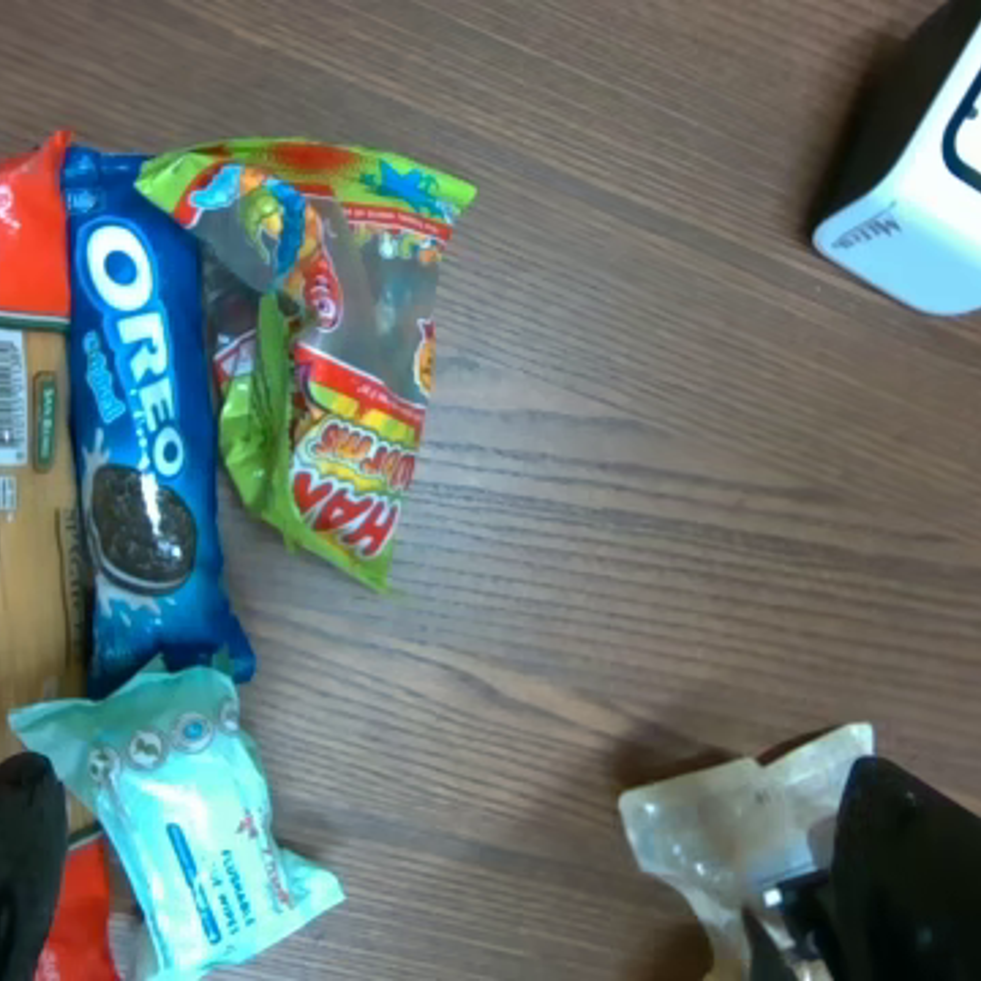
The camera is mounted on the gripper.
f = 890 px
### Is it at most 4 in in a straight line from the gripper's fingertips to the teal wipes pack at (x=153, y=758)?
(1) Yes
(2) No
(2)

### Which side of the blue Oreo pack at (x=137, y=358) are the gripper jaws on in the image, right or left?
(1) right
(2) left
(1)

### Horizontal direction for moving the teal wipes pack at (x=153, y=758) to the gummy bag at (x=317, y=219)? (left/right)
(1) right
(2) left
(1)

